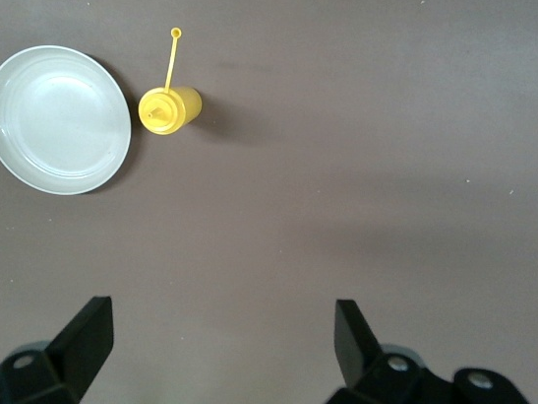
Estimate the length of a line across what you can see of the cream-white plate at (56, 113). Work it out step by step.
Physical span ≈ 19.6 cm
Opposite edges: (57, 46), (57, 193)
Apparent span = 193 − 46 = 147 px
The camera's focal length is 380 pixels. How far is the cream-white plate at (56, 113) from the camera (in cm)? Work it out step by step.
Depth = focal length × physical span ÷ apparent span = 380 × 19.6 ÷ 147 = 50.7 cm
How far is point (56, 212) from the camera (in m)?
0.555
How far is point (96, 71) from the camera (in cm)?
49.0
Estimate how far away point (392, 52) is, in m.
0.494
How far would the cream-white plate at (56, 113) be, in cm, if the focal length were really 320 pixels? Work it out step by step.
Depth = focal length × physical span ÷ apparent span = 320 × 19.6 ÷ 147 = 42.7 cm
